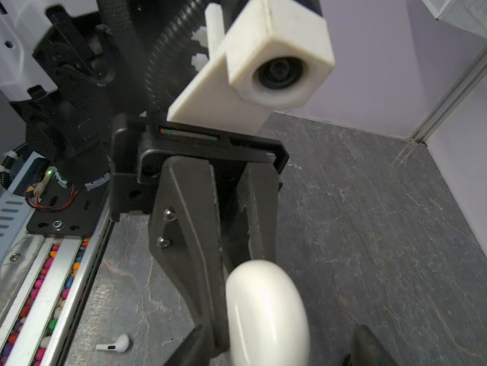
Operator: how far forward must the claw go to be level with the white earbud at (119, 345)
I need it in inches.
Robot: 4.7 inches
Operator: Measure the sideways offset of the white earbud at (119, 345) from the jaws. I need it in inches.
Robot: left: 6.9 inches
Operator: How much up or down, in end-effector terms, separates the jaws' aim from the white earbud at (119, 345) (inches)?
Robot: down: 6.9 inches
